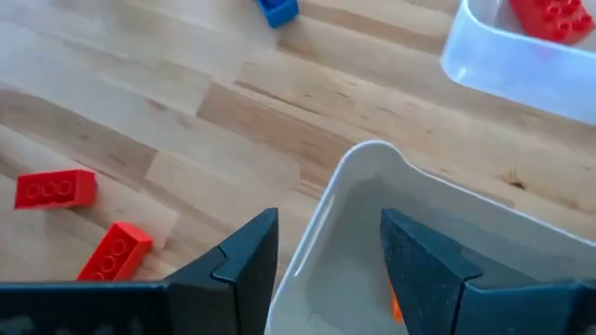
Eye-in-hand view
**To wedge a folded napkin into the gap between the red block located at (60, 189) and the blue block located at (282, 13), which side of the red block located at (60, 189) should it go against, from the camera's view: right or left?**
right

**Say someone nudges the red block located at (60, 189) straight toward the middle of the picture. Would it slide left or right?**
right

**Tearing strips off a print of this image starting at its top, which of the blue block located at (282, 13) or the red block located at (60, 189) is torn away first?**
the blue block

